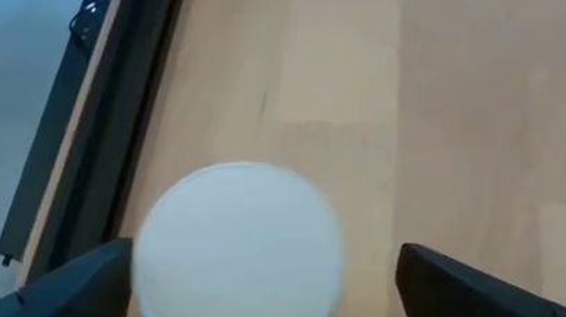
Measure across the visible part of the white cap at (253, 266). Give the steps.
Physical span ≈ 4.6 cm
Edges: (134, 266), (343, 266)
Span in pixels = 343 - 134 = 209 px
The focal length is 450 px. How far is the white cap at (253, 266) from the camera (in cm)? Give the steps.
Depth = focal length · physical span / span in pixels = 450 · 4.6 / 209 = 9.9 cm
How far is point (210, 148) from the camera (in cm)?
18.0
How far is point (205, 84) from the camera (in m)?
0.192
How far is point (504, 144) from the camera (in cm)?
16.1
